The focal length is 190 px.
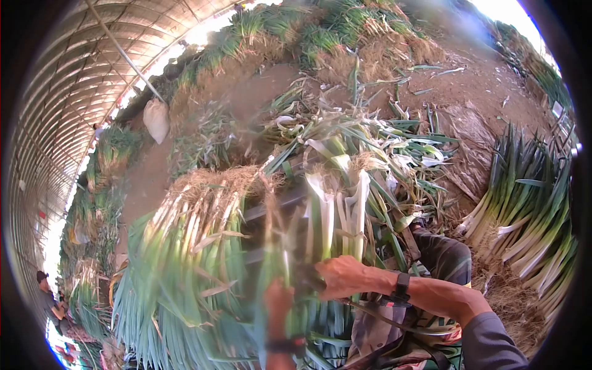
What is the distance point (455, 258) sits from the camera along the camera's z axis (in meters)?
0.299

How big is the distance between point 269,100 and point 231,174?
99.9 centimetres

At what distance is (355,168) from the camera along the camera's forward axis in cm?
58.9

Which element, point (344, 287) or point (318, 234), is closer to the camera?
point (344, 287)

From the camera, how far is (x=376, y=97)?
1141 millimetres

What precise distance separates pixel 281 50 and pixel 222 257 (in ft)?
6.611

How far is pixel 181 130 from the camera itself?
190.6 cm

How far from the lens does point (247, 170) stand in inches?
29.04

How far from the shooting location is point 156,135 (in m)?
2.033

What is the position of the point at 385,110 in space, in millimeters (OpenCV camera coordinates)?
(586, -543, 1069)

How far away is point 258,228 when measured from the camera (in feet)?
3.235

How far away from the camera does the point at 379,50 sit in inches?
44.16

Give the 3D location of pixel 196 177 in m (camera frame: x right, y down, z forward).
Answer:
(-0.373, -0.057, 0.644)

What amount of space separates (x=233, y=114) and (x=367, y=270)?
5.279ft

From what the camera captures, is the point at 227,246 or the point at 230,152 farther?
the point at 230,152

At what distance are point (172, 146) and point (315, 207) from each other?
1882 mm

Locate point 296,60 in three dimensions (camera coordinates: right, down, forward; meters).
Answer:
(0.008, -1.383, 1.638)

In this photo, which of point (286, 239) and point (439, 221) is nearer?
point (286, 239)

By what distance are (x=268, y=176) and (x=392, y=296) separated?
575mm

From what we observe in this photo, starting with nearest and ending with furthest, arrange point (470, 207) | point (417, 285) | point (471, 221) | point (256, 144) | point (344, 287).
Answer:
point (417, 285) < point (344, 287) < point (471, 221) < point (470, 207) < point (256, 144)

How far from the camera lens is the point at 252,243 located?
1.020m

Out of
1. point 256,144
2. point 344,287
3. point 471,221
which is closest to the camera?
point 344,287

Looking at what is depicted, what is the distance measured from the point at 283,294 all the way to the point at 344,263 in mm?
198
